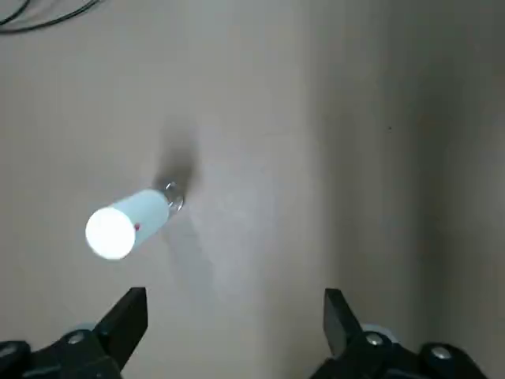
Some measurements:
Question for the scene: gripper goes 100 mm ahead in its facing direction — is the oil bottle at (124, 225) still beyond it? Reply YES or NO. Answer: YES
Say whether the arm needs to shift left or right to align with the oil bottle at (124, 225). Answer: Left, as far as I can tell.
